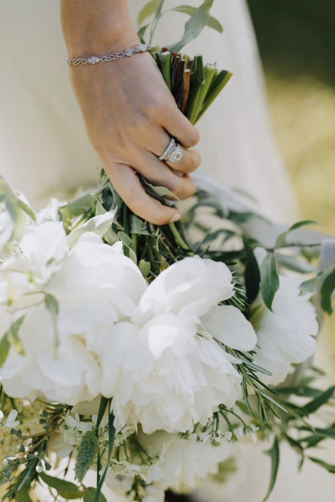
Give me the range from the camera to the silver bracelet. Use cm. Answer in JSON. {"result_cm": 43.6}
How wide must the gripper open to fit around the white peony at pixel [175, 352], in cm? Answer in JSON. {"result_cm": 10.1}
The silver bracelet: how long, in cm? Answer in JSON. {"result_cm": 6.0}
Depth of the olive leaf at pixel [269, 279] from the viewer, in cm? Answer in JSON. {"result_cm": 42.5}
